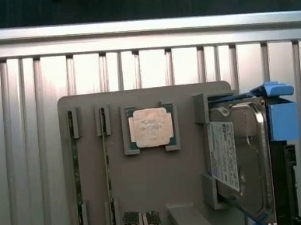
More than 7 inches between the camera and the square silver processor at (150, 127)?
yes
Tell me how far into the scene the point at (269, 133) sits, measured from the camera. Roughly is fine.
I'd say 9 inches.
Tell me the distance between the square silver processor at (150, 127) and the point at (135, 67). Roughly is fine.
Somewhere around 3 inches.
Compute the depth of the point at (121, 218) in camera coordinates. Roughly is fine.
14 inches or so.
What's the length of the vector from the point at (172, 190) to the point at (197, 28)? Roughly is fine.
~8 inches
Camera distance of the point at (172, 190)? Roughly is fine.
Approximately 14 inches.
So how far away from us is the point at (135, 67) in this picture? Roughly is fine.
Close to 15 inches.
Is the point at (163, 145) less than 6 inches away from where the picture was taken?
no
